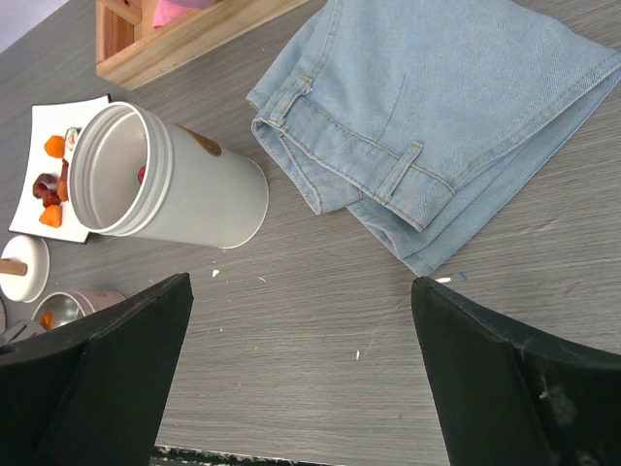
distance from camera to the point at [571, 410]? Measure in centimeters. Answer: 6.0 cm
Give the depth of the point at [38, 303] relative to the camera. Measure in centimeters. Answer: 59.4 cm
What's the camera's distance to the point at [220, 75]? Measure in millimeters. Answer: 456 mm
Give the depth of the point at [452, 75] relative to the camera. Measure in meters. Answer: 0.305 m
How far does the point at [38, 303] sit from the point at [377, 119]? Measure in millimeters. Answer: 587 mm
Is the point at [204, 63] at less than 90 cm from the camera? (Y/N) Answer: Y
